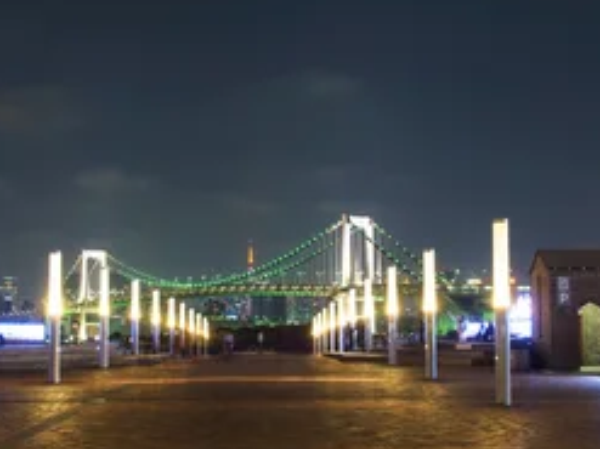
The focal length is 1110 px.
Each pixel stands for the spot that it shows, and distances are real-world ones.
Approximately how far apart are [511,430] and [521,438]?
3.26ft

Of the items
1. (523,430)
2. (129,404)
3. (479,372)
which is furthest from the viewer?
(479,372)

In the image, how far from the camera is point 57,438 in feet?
45.8

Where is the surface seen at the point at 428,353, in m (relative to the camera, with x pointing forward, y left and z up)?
(29.33, -3.44, -3.44)

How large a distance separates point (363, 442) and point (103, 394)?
1232cm

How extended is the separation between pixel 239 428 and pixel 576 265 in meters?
22.0

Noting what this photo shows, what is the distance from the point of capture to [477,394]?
2259 cm

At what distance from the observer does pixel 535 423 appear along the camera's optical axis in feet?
50.5

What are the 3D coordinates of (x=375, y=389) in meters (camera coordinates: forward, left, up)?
(25.34, -1.74, -3.81)

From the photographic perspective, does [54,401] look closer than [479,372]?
Yes

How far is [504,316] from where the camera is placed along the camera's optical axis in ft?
63.6

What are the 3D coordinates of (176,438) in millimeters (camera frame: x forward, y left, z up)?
(13871, 1559, -2695)

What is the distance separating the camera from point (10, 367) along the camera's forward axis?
130 feet

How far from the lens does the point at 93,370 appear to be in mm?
40537

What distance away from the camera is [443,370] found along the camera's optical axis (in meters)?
37.2

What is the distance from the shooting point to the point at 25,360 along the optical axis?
42551mm

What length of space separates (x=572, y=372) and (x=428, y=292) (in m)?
6.36

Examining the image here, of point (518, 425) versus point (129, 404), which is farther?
point (129, 404)

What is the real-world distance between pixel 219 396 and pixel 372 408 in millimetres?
5478

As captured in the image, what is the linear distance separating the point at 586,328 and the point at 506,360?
16.4 meters

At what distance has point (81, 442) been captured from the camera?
524 inches

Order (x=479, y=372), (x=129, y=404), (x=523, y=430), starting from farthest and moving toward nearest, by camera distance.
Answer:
(x=479, y=372) → (x=129, y=404) → (x=523, y=430)
